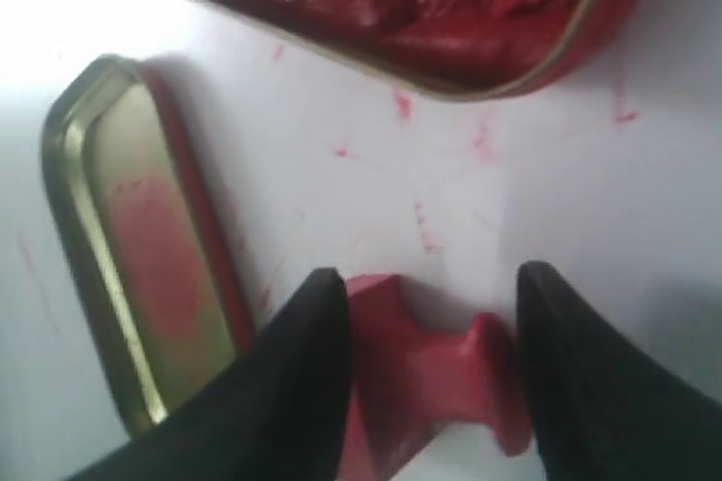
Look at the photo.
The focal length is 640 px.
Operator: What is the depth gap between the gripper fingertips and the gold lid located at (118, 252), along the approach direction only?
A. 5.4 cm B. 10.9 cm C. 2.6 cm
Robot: B
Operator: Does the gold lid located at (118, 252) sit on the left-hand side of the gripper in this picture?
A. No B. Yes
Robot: B
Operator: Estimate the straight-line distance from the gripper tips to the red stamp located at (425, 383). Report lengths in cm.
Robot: 0.9 cm
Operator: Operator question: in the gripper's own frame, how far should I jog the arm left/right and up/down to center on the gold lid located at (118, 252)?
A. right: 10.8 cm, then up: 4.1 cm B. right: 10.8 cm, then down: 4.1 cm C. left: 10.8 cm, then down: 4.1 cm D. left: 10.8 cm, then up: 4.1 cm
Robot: C
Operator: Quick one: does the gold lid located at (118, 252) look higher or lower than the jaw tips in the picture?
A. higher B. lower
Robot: A
